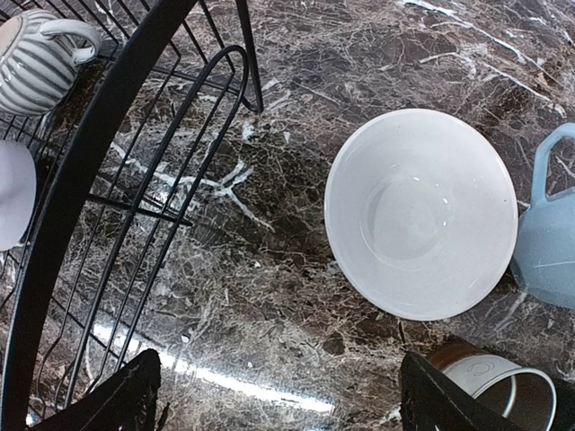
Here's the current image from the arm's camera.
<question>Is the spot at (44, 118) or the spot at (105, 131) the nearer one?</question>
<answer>spot at (105, 131)</answer>
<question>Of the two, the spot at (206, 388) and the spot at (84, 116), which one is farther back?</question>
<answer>spot at (206, 388)</answer>
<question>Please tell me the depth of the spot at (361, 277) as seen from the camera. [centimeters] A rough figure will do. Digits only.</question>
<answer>15</answer>
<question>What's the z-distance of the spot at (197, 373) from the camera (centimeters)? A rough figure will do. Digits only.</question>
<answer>21</answer>
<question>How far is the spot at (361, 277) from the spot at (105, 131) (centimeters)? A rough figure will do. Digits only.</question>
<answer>13</answer>
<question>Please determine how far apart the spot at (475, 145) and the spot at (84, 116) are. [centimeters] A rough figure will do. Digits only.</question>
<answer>18</answer>
